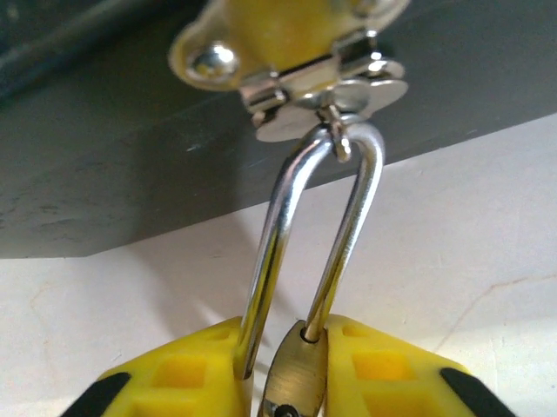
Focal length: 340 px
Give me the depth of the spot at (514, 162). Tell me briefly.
Its depth is about 0.094 m.
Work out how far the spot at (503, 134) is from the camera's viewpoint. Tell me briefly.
Close to 0.096 m.
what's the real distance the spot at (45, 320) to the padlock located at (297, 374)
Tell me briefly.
Around 0.119 m.
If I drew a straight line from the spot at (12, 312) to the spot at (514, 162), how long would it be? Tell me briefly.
Roughly 0.196 m in a straight line.
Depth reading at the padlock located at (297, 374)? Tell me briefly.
Around 0.077 m.
